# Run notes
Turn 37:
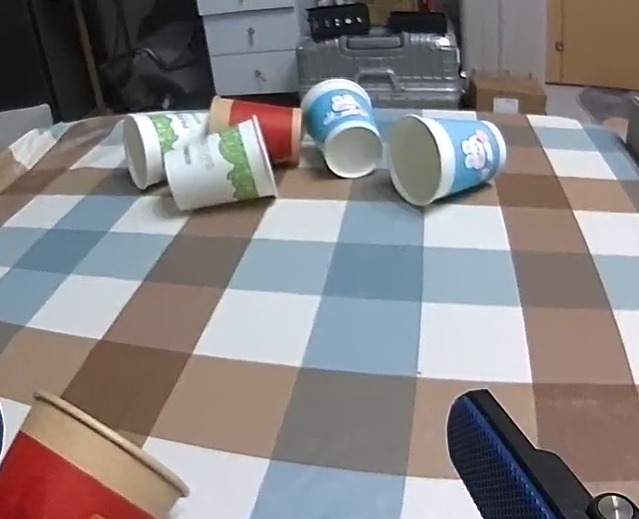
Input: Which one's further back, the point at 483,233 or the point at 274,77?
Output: point at 274,77
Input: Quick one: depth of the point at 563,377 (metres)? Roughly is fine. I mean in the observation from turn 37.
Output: 0.27
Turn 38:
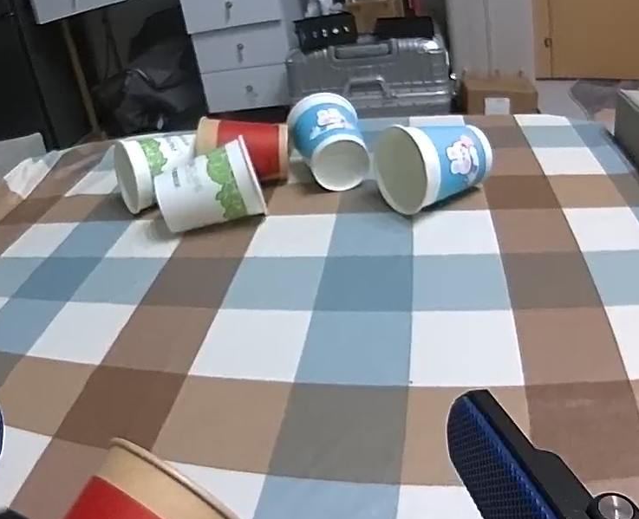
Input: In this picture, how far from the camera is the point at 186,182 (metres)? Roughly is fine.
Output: 0.42
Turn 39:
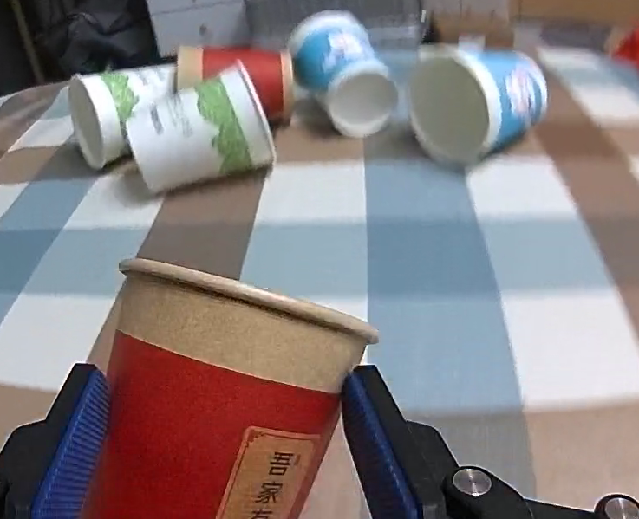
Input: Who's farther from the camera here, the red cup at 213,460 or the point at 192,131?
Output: point at 192,131
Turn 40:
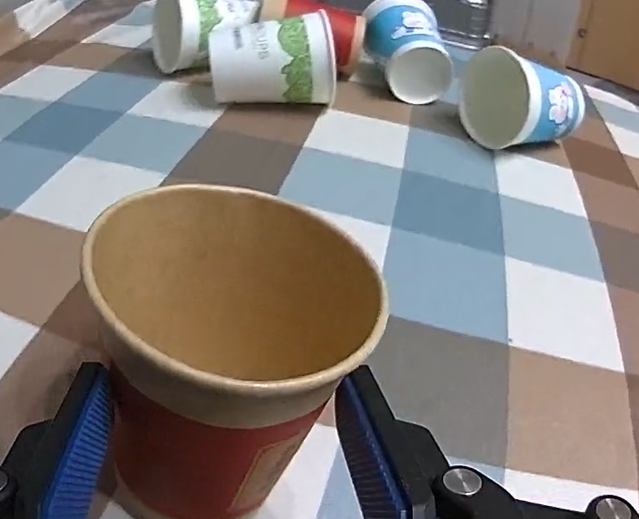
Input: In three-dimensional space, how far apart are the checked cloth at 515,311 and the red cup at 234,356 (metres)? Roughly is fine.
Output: 0.14
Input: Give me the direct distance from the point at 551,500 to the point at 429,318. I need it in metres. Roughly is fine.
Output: 0.10
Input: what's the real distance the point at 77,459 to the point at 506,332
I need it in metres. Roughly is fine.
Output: 0.20
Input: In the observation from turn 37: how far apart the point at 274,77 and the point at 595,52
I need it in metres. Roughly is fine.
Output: 1.34
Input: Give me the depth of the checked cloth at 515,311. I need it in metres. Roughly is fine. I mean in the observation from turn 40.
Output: 0.24
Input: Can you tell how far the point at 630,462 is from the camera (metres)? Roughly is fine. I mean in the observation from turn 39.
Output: 0.17
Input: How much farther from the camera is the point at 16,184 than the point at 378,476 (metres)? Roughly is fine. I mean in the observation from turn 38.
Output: 0.33
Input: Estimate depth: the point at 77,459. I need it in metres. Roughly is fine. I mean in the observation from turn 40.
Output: 0.08
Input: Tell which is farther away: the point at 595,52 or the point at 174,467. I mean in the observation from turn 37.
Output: point at 595,52
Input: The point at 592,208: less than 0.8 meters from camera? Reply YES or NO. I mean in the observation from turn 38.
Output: YES
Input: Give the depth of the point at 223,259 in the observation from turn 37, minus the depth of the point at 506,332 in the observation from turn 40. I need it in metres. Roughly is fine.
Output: 0.15
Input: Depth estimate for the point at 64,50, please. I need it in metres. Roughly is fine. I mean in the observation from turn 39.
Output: 1.67
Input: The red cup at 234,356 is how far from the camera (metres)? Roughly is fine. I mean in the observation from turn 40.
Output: 0.17
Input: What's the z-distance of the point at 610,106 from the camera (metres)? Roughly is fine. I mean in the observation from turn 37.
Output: 1.82
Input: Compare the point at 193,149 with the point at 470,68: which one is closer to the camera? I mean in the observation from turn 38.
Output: point at 193,149
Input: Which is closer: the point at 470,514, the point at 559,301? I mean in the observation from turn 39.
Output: point at 470,514
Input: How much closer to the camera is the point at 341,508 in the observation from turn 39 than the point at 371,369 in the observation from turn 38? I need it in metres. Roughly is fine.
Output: 0.12
